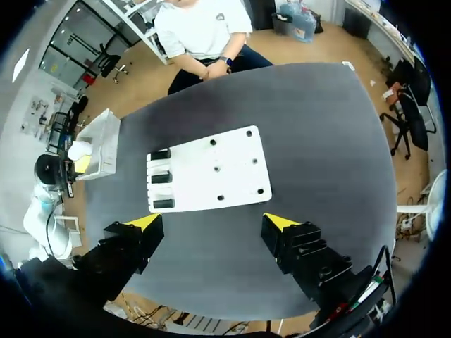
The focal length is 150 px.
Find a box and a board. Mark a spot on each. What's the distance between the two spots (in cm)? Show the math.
Box: at (104, 144), depth: about 39.6 cm
Board: at (211, 170), depth: about 32.0 cm
Offset across the image: about 37.6 cm
Depth offset = 39.6 - 32.0 = 7.6 cm
Distance = sqrt(offset across the image^2 + depth offset^2) = sqrt(37.6^2 + 7.6^2) = 38.4 cm
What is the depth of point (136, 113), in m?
0.461
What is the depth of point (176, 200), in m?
0.332
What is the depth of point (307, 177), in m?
0.262
